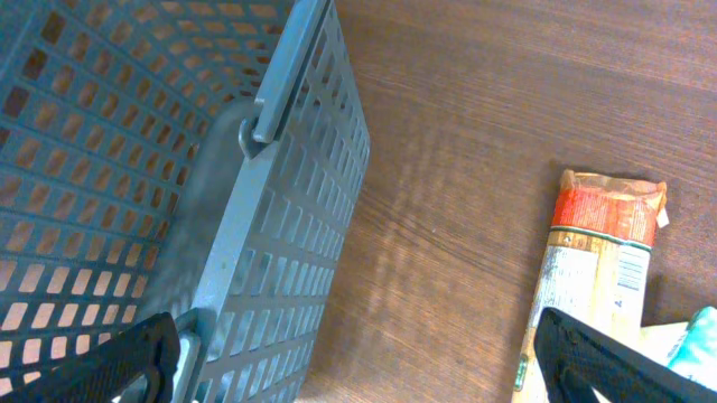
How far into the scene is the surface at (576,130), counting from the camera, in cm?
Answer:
~40.5 centimeters
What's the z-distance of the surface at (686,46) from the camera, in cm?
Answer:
~39.8 centimeters
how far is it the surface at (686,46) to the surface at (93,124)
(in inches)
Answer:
~24.1 inches
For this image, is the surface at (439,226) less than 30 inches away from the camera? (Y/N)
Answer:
Y
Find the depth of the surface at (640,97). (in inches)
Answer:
~15.6 inches
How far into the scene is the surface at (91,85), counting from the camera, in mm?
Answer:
~310 millimeters
